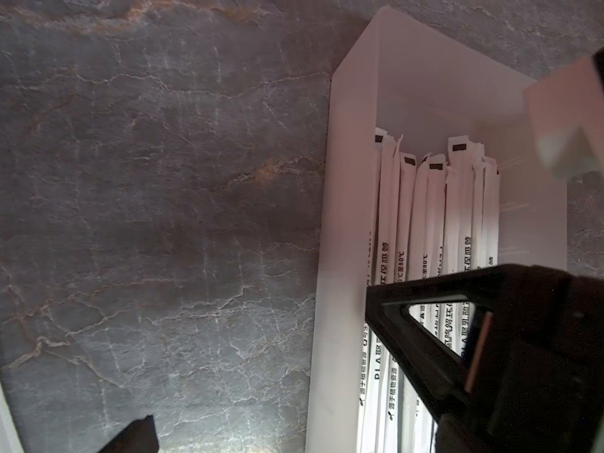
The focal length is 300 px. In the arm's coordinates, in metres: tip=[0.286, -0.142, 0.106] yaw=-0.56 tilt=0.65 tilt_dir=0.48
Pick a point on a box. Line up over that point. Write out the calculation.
Box: pixel (340, 275)
Going straight down, the gripper lands at: (237, 362)
Offset right in the picture ≈ 0.056 m
Offset up in the picture ≈ 0.050 m
Picture right, in the arm's axes = (cos(yaw), sin(yaw)) = (cos(-0.56), sin(-0.56)) = (0.847, -0.531)
Picture up, in the arm's axes = (-sin(yaw), cos(yaw)) = (0.531, 0.847)
Move = offset right * picture right + offset up * picture up = 0.056 * (0.847, -0.531) + 0.050 * (0.531, 0.847) = (0.074, 0.013) m
New position = tip + move = (0.286, -0.142) + (0.074, 0.013) = (0.360, -0.129) m
Length of the move = sqrt(0.074^2 + 0.013^2) = 0.075 m
Already lined up (within 0.02 m)? 0.075 >= 0.02, so no
